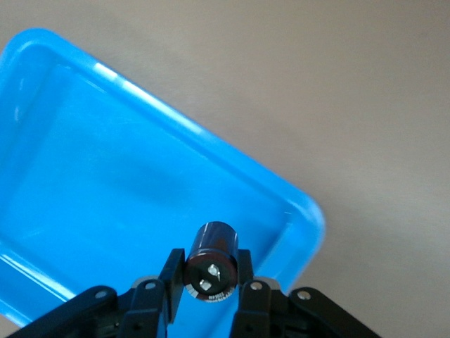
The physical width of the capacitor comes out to 0.03 m.
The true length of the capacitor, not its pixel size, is 0.05 m.
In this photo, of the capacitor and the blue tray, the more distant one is the blue tray.
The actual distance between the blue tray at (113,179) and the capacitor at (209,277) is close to 0.18 m.
